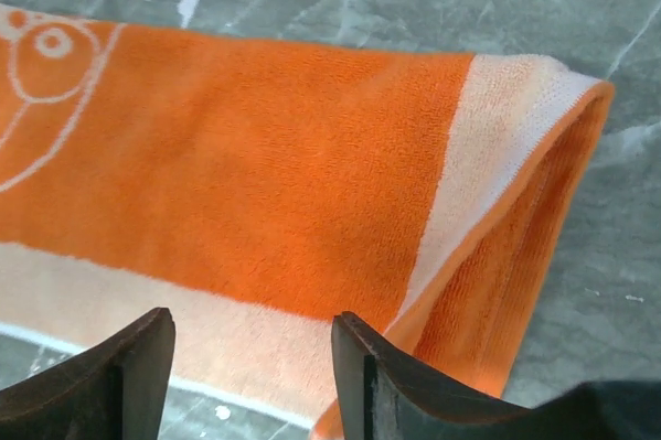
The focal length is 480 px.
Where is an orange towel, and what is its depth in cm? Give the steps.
Pixel: (259, 184)
Edge pixels: (223, 396), (258, 40)
Apparent size = sqrt((258 - 223)^2 + (396 - 40)^2) = 358 px
True size: about 17.4 cm
Depth = focal length * true size / apparent size = 480 * 17.4 / 358 = 23.3 cm
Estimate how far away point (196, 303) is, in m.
0.238
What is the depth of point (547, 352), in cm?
22.2
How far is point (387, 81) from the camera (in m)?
0.208
